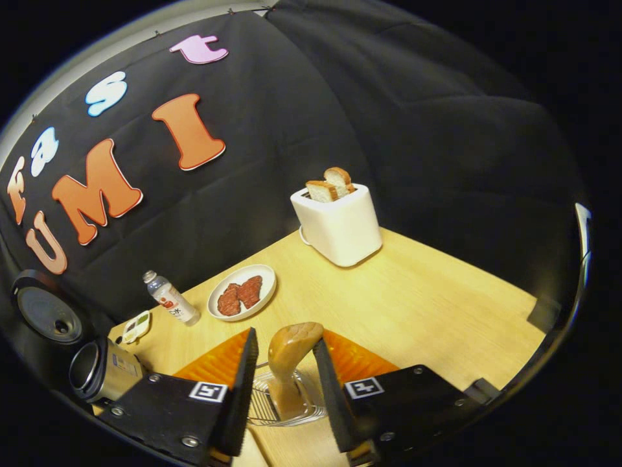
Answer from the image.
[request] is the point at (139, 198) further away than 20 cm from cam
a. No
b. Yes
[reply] b. Yes
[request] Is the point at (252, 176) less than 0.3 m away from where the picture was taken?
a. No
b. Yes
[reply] a. No
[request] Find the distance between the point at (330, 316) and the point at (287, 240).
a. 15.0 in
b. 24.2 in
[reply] a. 15.0 in
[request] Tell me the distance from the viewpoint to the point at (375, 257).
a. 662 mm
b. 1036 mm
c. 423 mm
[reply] c. 423 mm
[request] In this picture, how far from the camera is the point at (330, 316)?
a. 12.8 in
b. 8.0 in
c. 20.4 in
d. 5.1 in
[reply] a. 12.8 in
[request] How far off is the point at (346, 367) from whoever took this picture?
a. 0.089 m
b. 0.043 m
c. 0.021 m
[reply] a. 0.089 m
